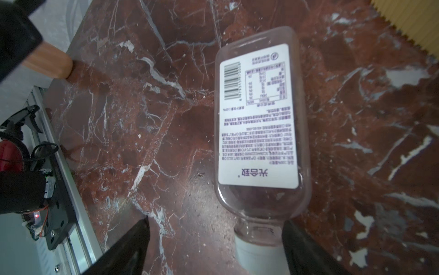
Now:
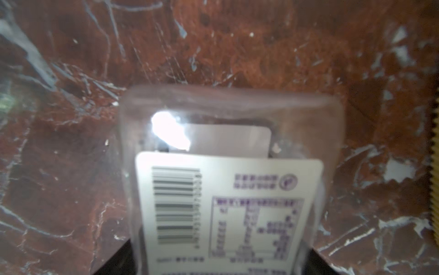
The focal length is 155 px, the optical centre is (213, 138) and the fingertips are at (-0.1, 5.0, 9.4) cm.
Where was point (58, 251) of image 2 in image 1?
[169, 188]
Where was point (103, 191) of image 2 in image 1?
[195, 142]
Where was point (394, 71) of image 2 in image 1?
[344, 28]
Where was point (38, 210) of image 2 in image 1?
[167, 159]
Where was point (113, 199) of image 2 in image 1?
[199, 146]
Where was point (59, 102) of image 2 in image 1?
[184, 103]
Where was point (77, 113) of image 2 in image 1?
[190, 105]
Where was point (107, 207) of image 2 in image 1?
[196, 152]
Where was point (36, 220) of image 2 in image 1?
[164, 166]
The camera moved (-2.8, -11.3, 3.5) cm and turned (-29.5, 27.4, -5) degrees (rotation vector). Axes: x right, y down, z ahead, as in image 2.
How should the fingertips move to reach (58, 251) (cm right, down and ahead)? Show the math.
Same point in image 1: (169, 188)
Lens distortion: small
With the camera's turn undone = (169, 188) rotated by (29.5, -27.4, 5) degrees = (67, 98)
Disparity in y = 98 - 251 = -153 px
Pixels from centre = 98 - 138 = -40 px
Depth = (focal length * move down - pixels from centre * move ahead) / disparity = (155 * (-11.3) - (-40) * 3.5) / (-153) = (-1751.5 - (-140)) / (-153) = -1611.5 / (-153) = 10.5 cm
Right of the camera: about -10.6 cm
Down from the camera: about 7.2 cm
From the fingertips = (right, down, depth) - fingertips = (-10.6, 7.2, 10.5) - (-0.1, 5.0, 9.4) = (-10.5, 2.2, 1.1) cm
Would the fingertips close on that exact spot? no
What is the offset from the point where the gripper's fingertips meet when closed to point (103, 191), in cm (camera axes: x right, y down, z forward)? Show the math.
Same point in image 1: (195, 142)
Lens distortion: small
With the camera's turn undone = (195, 142) rotated by (29.5, -27.4, 5) degrees = (100, 38)
Disparity in y = 38 - 191 = -153 px
Pixels from centre = 38 - 138 = -100 px
Depth = (focal length * move down - pixels from centre * move ahead) / disparity = (155 * (-11.3) - (-100) * 3.5) / (-153) = (-1751.5 - (-350)) / (-153) = -1401.5 / (-153) = 9.2 cm
Right of the camera: about -6.6 cm
Down from the camera: about 2.9 cm
From the fingertips = (right, down, depth) - fingertips = (-6.6, 2.9, 9.2) - (-0.1, 5.0, 9.4) = (-6.5, -2.1, -0.2) cm
Would the fingertips close on that exact spot? no
